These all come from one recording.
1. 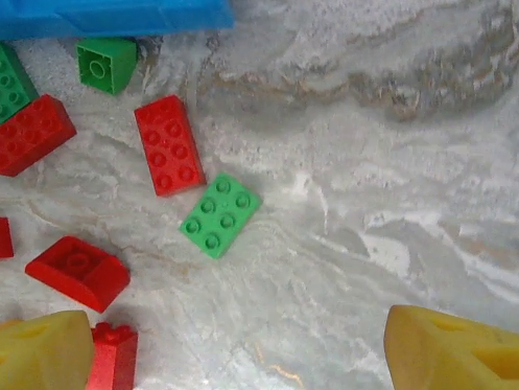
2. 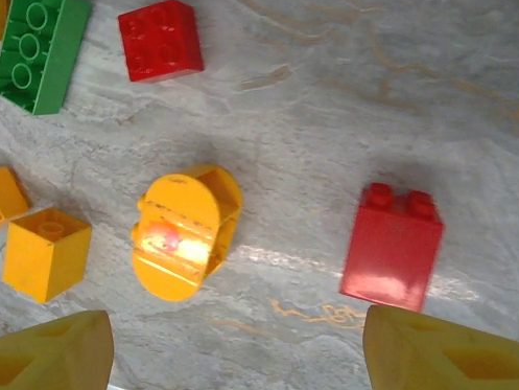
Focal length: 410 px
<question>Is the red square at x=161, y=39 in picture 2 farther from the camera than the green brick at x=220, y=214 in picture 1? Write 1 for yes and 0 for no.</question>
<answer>0</answer>
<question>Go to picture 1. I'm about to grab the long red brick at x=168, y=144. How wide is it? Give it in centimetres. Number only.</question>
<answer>3.5</answer>
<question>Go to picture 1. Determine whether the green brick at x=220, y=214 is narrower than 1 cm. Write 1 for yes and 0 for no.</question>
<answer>0</answer>
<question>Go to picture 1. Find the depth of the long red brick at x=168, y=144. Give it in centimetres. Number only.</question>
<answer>27.6</answer>
